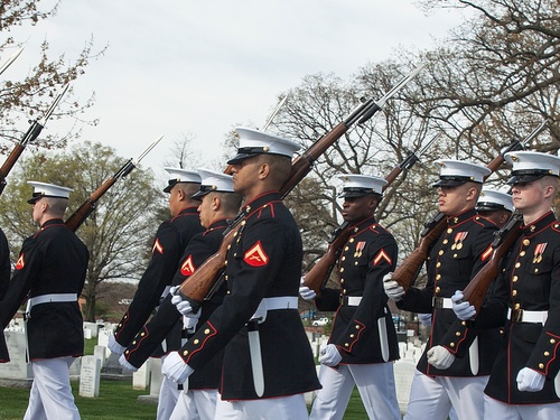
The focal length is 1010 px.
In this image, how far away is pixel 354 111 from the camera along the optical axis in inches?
290

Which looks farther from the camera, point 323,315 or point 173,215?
point 323,315

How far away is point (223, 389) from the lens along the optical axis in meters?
5.23

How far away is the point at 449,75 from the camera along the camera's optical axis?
2237cm

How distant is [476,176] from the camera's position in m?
7.76

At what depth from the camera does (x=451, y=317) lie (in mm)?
7396

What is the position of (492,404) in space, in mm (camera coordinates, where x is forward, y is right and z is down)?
(6212, 1305, 1198)

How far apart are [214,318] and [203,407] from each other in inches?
91.3

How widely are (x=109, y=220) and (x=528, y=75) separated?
30758mm

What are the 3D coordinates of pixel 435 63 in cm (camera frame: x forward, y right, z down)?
(2260, 347, -328)

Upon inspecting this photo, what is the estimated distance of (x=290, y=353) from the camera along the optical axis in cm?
520

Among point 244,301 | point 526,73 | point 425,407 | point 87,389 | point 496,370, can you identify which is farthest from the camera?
point 526,73

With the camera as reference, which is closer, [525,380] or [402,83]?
[525,380]

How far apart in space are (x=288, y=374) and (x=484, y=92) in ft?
57.4

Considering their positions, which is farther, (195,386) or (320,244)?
(320,244)

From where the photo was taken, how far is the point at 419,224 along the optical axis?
35.7m

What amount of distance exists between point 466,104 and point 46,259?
1435 centimetres

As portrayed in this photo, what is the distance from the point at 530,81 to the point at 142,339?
47.6 ft

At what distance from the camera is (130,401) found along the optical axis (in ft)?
45.6

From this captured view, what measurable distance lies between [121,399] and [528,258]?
29.8 ft

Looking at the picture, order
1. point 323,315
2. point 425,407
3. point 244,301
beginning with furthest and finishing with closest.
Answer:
1. point 323,315
2. point 425,407
3. point 244,301

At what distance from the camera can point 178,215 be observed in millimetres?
8564

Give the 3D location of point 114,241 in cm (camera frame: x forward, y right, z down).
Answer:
(4802, -784, 149)
